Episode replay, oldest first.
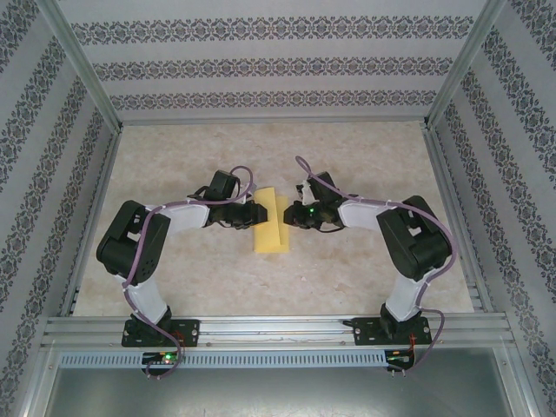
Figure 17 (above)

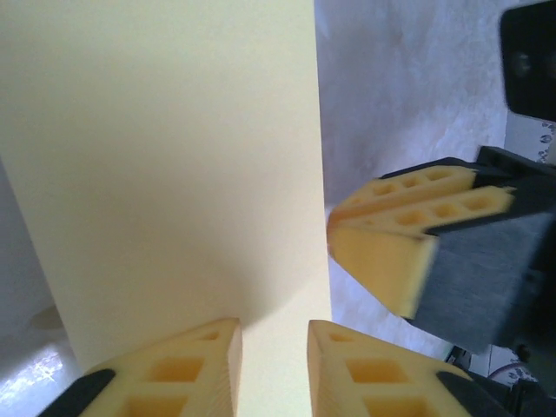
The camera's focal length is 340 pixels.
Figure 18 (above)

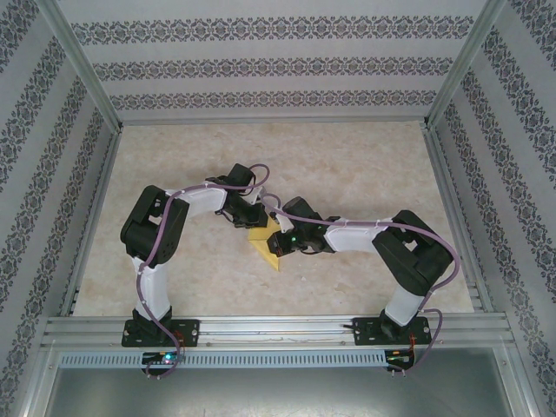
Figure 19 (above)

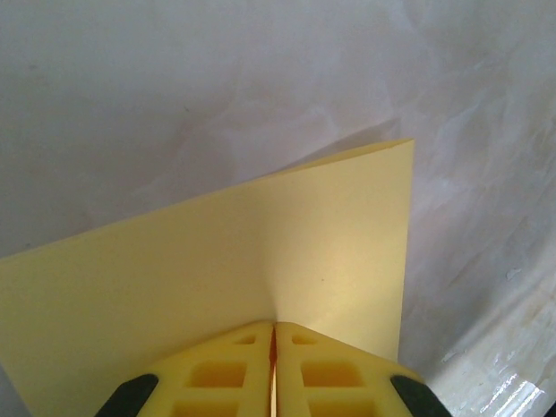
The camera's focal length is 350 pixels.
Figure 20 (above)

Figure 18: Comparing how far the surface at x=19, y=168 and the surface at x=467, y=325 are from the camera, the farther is the surface at x=467, y=325.
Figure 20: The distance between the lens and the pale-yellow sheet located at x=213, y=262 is 76 millimetres.
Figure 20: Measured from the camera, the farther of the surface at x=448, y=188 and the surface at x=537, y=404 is the surface at x=537, y=404.
